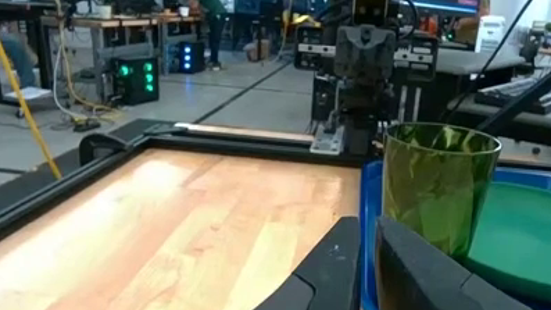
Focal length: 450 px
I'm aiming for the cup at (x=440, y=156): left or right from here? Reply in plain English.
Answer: To bring the tool in line with the cup at (x=440, y=156), nudge it right.
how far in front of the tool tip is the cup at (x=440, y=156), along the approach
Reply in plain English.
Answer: Measured along the approach axis, the fingertips are short of the cup at (x=440, y=156) by 20.2 cm.
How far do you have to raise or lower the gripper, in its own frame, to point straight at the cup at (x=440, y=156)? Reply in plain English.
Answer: The up/down offset of the cup at (x=440, y=156) from the tool axis, in the gripper's own frame, is 4.6 cm down.
